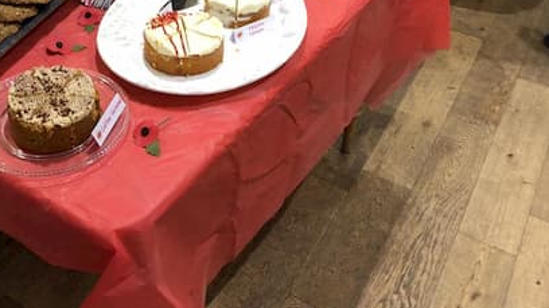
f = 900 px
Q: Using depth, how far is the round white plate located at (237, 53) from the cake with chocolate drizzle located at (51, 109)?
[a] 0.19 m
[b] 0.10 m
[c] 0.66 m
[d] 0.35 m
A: [d] 0.35 m
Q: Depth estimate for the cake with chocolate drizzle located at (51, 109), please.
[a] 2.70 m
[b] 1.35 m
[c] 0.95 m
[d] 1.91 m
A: [b] 1.35 m
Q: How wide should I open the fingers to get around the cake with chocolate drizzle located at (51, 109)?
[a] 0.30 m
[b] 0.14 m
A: [b] 0.14 m
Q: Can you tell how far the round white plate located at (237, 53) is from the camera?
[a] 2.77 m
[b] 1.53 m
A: [b] 1.53 m
